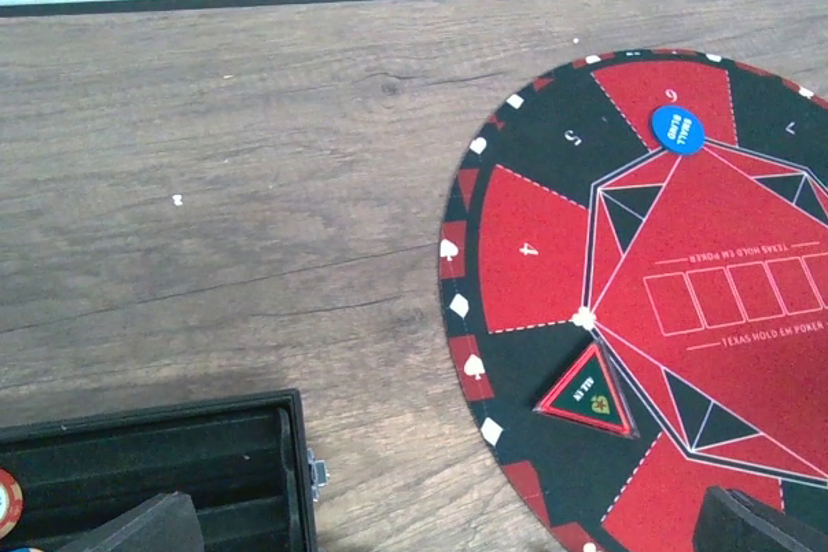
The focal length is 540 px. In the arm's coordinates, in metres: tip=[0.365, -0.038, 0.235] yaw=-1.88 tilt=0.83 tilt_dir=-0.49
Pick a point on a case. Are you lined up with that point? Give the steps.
Case: at (153, 453)
Going straight down, the gripper lands at: (372, 537)
Error right in the image ≈ -0.117 m
Error up in the image ≈ 0.040 m
Image right, in the arm's axes = (cos(yaw), sin(yaw)) = (cos(-1.88), sin(-1.88)) = (-0.304, -0.953)
Image up, in the arm's axes = (-sin(yaw), cos(yaw)) = (0.953, -0.304)
Move = error right * image right + error up * image up = -0.117 * (-0.304, -0.953) + 0.040 * (0.953, -0.304) = (0.074, 0.099) m
New position = tip + move = (0.365, -0.038) + (0.074, 0.099) = (0.439, 0.061) m
Length of the move = sqrt(0.074^2 + 0.099^2) = 0.124 m
Lined up (within 0.02 m)? 0.124 >= 0.02, so no
